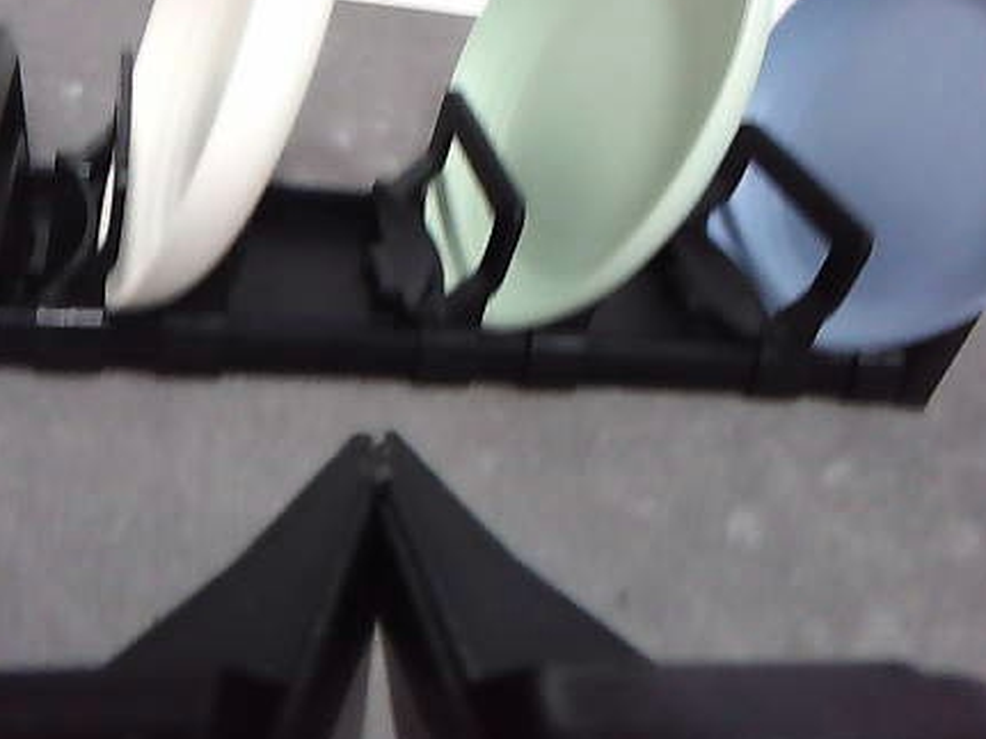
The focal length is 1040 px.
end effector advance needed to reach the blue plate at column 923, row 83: 14.0 inches.
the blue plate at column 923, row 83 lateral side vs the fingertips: Right.
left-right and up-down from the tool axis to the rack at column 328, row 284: Left by 0.8 inches; down by 3.7 inches.
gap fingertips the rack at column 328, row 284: 12.5 inches.
